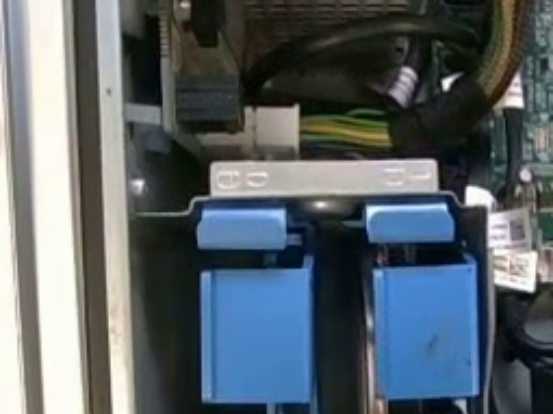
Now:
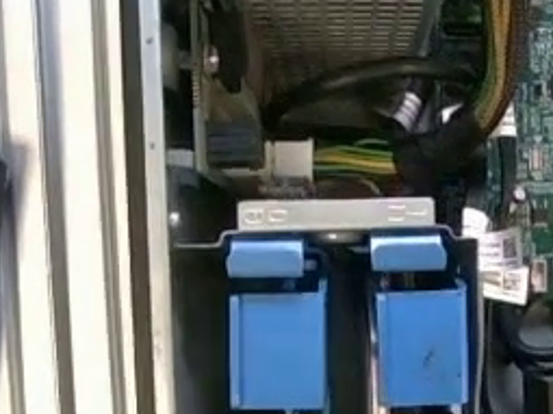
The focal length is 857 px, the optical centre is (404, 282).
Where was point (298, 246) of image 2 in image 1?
[280, 214]
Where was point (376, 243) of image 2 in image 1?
[372, 212]
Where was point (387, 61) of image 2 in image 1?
[381, 19]
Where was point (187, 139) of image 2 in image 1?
[154, 96]
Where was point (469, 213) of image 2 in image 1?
[472, 191]
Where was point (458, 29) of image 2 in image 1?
out of view
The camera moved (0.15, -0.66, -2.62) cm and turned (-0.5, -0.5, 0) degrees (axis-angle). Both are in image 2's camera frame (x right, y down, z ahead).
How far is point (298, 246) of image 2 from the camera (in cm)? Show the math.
In image 1: (280, 214)
Lens distortion: small
Without the rotation = (280, 214) rotated by (0.5, 0.5, 0) degrees = (288, 207)
Parallax in y = 207 - 246 = -39 px
Pixels from centre = 207 - 282 = -75 px
Depth = (focal length × move down - pixels from centre × move ahead) / parallax = (857 × (-0.66) - (-75) × (-2.62)) / (-39) = (-565.62 - 196.5) / (-39) = -762.12 / (-39) = 19.5 cm
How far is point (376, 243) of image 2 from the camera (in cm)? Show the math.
In image 1: (372, 212)
Lens distortion: small
Without the rotation = (372, 212) rotated by (0.5, 0.5, 0) degrees = (379, 204)
Parallax in y = 204 - 243 = -39 px
Pixels from centre = 204 - 282 = -78 px
Depth = (focal length × move down - pixels from centre × move ahead) / parallax = (857 × (-0.66) - (-78) × (-2.62)) / (-39) = (-565.62 - 204.36) / (-39) = -769.98 / (-39) = 19.7 cm
